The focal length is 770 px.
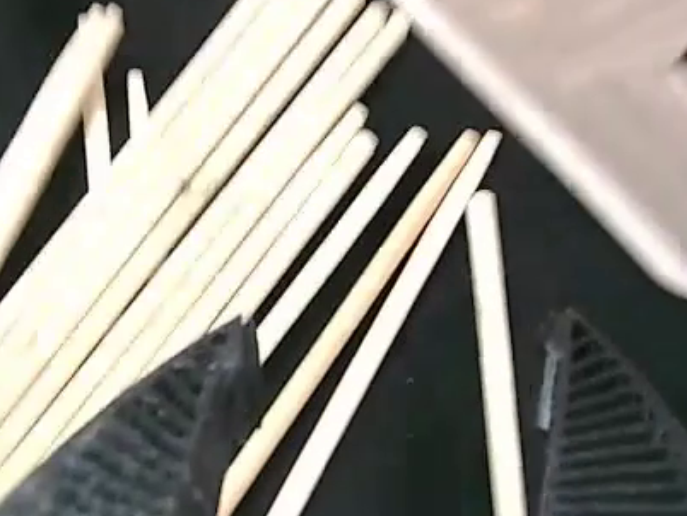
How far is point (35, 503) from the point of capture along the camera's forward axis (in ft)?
0.296

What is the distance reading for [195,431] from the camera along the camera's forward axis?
0.106 meters

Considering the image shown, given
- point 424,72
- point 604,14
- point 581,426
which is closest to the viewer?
point 581,426

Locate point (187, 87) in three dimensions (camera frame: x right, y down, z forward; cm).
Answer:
(-4.0, -4.4, 19.6)

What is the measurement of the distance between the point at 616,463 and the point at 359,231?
101mm

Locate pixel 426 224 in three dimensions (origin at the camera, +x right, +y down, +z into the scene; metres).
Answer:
(0.020, -0.008, 0.190)

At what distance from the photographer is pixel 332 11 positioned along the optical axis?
7.87 inches

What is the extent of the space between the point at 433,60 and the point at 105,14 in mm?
87

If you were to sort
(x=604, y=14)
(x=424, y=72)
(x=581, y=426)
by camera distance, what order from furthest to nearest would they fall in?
(x=424, y=72), (x=604, y=14), (x=581, y=426)

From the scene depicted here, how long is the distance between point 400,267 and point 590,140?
2.12 inches

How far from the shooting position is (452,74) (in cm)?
19.8

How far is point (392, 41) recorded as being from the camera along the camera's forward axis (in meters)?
0.196

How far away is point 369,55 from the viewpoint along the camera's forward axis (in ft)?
0.640

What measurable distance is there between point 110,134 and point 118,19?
1.26 inches

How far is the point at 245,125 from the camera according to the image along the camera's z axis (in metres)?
0.194

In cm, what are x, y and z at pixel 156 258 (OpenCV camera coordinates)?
(-4.5, 0.0, 18.6)

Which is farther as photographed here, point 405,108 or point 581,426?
point 405,108

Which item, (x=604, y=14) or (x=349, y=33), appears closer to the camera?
(x=604, y=14)

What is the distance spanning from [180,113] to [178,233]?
3.1 centimetres

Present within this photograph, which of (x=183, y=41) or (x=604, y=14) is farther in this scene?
(x=183, y=41)

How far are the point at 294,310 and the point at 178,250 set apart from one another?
3.2cm

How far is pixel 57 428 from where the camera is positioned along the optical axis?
176 millimetres

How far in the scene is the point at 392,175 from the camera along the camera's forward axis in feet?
0.628
